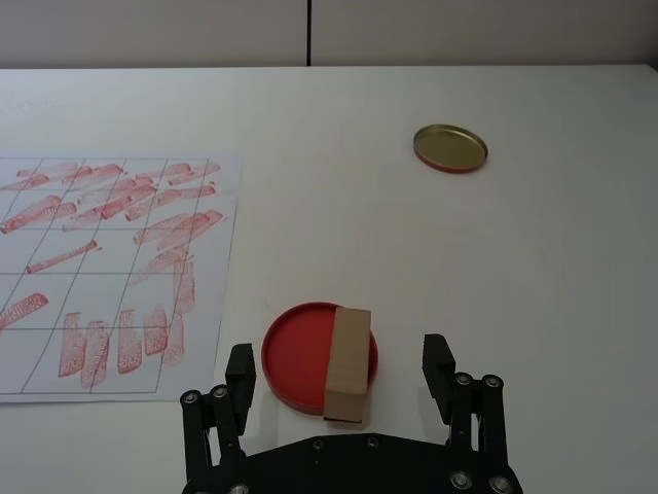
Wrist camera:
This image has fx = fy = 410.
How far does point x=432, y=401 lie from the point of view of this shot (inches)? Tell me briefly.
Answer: 8.4 inches, roughly.
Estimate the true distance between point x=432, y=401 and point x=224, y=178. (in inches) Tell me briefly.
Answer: I'd say 8.7 inches.
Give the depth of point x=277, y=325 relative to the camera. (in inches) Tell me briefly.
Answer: It's roughly 9.2 inches from the lens.
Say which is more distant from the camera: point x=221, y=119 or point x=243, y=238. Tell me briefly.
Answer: My answer is point x=221, y=119.
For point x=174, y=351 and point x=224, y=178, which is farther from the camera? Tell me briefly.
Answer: Point x=224, y=178 is deeper.
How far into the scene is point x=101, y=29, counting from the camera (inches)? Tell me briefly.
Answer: It's roughly 15.7 inches from the lens.
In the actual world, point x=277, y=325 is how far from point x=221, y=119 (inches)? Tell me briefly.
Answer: About 8.7 inches, straight-line.
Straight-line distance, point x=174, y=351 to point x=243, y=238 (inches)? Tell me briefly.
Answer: Around 3.6 inches.
